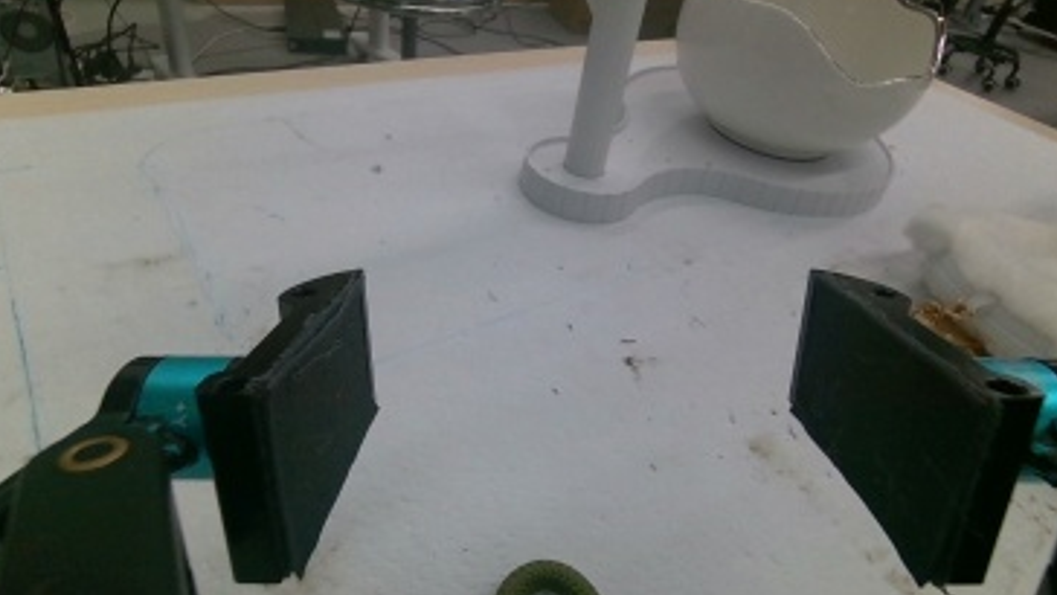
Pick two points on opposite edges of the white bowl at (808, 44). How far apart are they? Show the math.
True size ~ 13.5 cm
Edges: (678, 58), (936, 58)
Size in pixels = 936 - 678 = 258 px
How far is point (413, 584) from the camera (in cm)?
15.5
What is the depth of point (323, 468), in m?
0.082
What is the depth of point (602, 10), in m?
0.258
